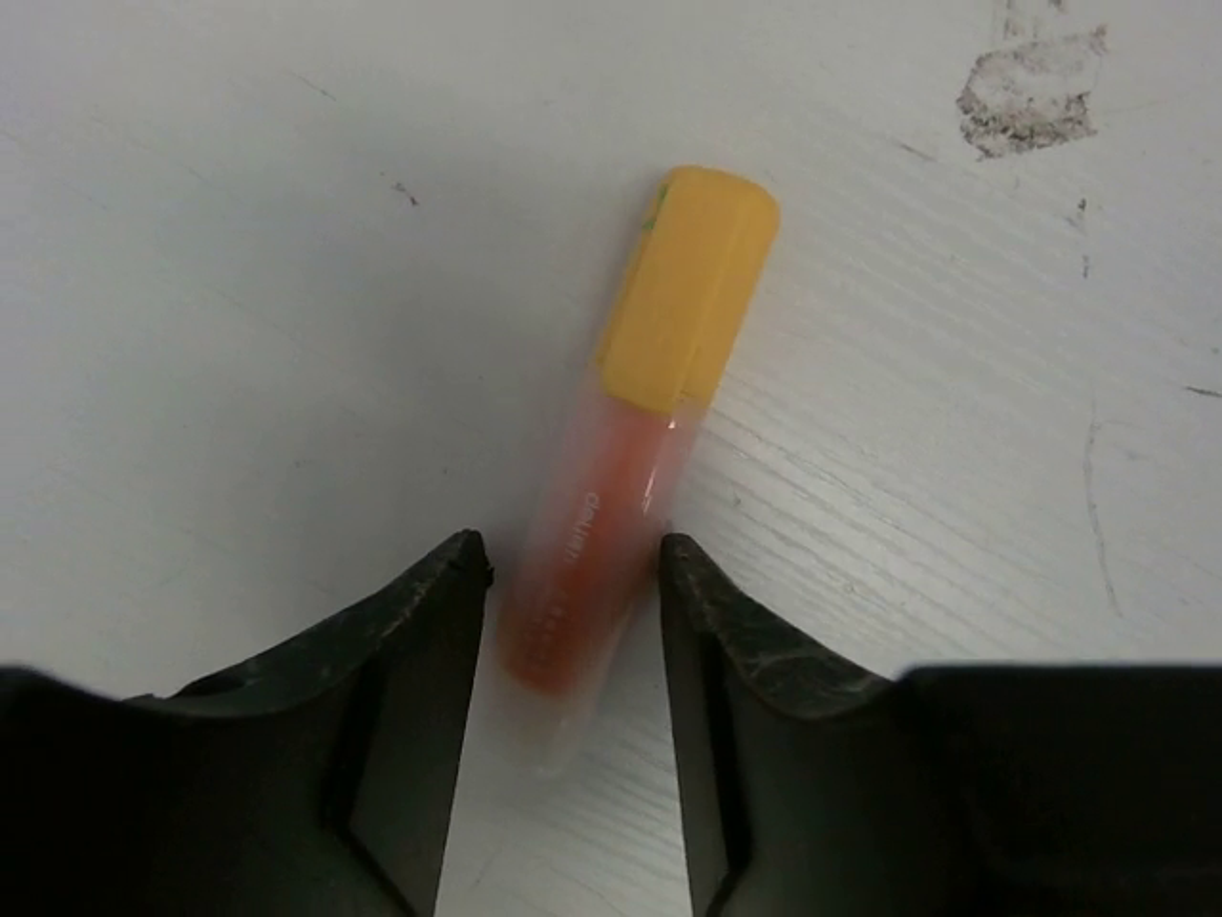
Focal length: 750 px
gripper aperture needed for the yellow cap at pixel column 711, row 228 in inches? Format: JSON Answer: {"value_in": 0.9}
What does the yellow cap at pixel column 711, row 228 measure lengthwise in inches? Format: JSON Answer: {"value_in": 1.8}
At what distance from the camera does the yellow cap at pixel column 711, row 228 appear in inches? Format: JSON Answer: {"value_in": 5.3}
